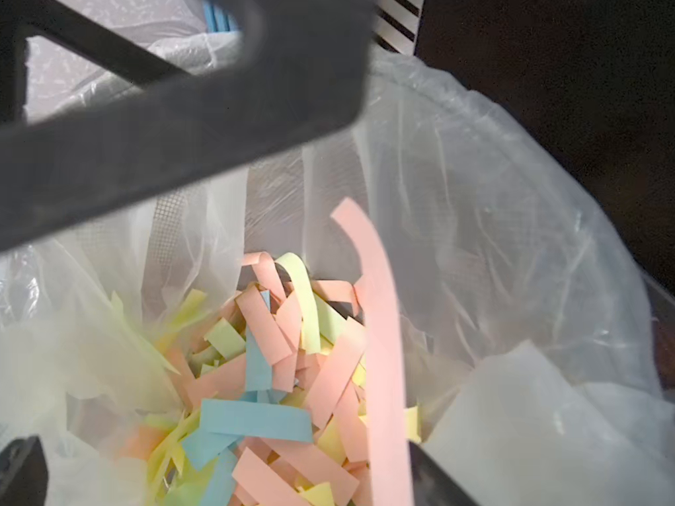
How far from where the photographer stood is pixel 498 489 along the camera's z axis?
0.492 ft

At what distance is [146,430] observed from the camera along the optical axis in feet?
0.92

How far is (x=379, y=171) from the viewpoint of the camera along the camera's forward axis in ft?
0.72

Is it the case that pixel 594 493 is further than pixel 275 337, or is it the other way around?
pixel 275 337

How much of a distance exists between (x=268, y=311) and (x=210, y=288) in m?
0.05

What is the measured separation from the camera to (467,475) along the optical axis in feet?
0.54

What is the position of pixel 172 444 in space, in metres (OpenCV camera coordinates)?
(-0.109, 0.118, 0.289)

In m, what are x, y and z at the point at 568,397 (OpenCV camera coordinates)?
(0.055, 0.033, 0.140)

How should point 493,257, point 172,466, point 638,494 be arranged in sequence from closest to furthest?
point 638,494 → point 493,257 → point 172,466

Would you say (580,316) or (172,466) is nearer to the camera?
(580,316)

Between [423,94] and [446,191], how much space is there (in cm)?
3.9

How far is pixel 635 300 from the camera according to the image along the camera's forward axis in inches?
5.90

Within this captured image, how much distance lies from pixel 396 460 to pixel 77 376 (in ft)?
0.59

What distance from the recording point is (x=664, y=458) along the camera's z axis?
0.436 ft

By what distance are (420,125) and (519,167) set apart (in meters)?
0.04

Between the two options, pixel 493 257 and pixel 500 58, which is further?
pixel 500 58

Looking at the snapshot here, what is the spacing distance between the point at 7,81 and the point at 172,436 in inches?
9.58

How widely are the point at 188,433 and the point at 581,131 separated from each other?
0.27 metres

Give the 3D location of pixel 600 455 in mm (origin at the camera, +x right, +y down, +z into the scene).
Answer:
(57, 43, 131)

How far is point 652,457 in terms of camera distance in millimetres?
132

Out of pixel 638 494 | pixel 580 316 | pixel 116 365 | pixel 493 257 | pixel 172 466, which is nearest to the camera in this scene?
pixel 638 494

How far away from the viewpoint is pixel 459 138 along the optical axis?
184 mm

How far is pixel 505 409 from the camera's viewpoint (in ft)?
0.50
